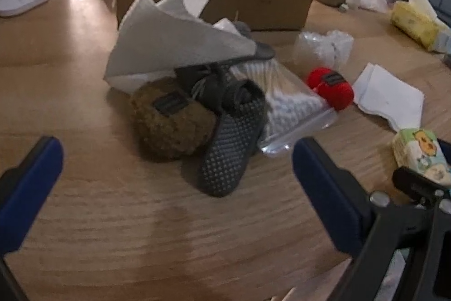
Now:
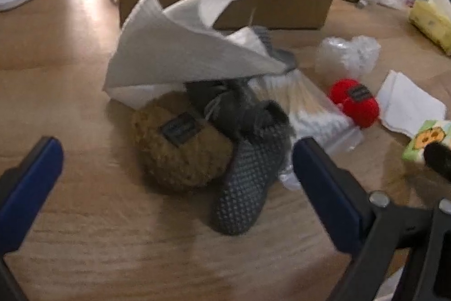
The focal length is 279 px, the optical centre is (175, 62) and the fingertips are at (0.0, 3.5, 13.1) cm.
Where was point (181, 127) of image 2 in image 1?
[171, 101]
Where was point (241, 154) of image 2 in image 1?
[223, 125]
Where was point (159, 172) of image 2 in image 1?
[152, 139]
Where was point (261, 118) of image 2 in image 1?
[239, 95]
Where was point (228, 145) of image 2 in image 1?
[212, 117]
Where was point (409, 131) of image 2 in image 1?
[384, 113]
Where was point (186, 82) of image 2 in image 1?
[176, 68]
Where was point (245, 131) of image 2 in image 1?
[226, 106]
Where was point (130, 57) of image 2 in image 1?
[127, 48]
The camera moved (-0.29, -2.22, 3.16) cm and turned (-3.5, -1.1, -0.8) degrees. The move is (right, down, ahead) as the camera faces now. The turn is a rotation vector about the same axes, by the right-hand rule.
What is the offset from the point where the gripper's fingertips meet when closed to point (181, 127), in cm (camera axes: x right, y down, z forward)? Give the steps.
Match in image 1: (171, 101)
Lens distortion: small
With the camera's turn undone = (171, 101) rotated by (3.5, 1.1, 0.8) degrees = (176, 84)
Parallax in y = 84 - 127 = -43 px
Pixels from centre = 84 - 62 = 22 px
Depth = (focal length * move down - pixels from centre * move ahead) / parallax = (279 * (-2.22) - 22 * 3.16) / (-43) = (-619.38 - 69.52) / (-43) = -688.9 / (-43) = 16.0 cm
Right of the camera = (x - centre x) * depth / focal length = (181 - 175) * 16.0 / 279 = 0.3 cm
Down from the camera = (y - centre y) * depth / focal length = (127 - 62) * 16.0 / 279 = 3.7 cm
Offset = (right, down, depth) - fingertips = (0.3, 3.7, 16.0) - (0.0, 3.5, 13.1) = (0.3, 0.2, 2.9) cm
Between the fingers? no
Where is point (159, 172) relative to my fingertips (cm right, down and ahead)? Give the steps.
Match in image 1: (152, 139)
Lens distortion: too large to triangulate
Depth by eye ≈ 14.7 cm
Right of the camera ≈ -0.9 cm
Down from the camera ≈ 6.2 cm
Offset = (right, down, depth) - fingertips = (-0.9, 6.2, 14.7) - (0.0, 3.5, 13.1) = (-0.9, 2.7, 1.6) cm
Between the fingers? no
